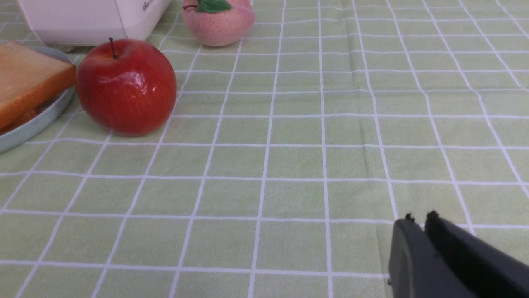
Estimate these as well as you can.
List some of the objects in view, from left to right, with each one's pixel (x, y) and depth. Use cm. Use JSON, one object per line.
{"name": "bread slice", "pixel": [28, 115], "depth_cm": 34.1}
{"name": "bread slice", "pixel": [29, 78], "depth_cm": 34.8}
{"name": "gray plate", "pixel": [52, 109], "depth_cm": 34.7}
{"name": "white box", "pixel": [55, 23], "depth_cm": 39.5}
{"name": "red apple", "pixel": [127, 87], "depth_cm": 29.1}
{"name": "pink peach", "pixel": [226, 27], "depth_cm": 40.9}

